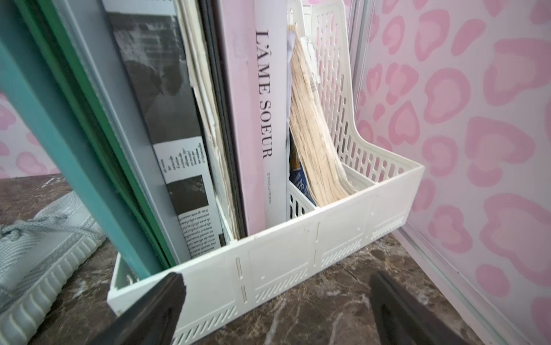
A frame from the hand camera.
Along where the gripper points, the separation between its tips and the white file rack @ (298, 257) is 8 cm.
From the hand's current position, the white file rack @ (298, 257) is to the right.
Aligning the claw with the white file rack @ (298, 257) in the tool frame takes 2 cm to the right and 7 cm down.
